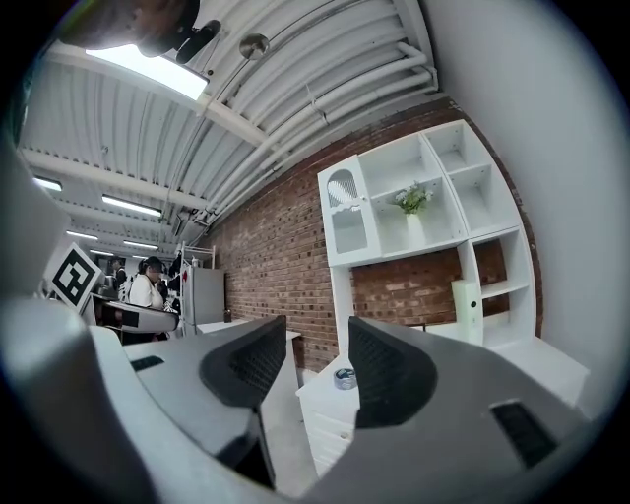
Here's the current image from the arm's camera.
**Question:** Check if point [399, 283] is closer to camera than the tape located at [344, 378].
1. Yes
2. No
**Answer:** 2. No

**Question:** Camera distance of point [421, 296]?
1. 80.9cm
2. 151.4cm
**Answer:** 1. 80.9cm

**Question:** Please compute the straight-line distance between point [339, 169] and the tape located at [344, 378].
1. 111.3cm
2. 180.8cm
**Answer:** 1. 111.3cm

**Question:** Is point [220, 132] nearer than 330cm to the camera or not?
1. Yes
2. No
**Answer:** 1. Yes

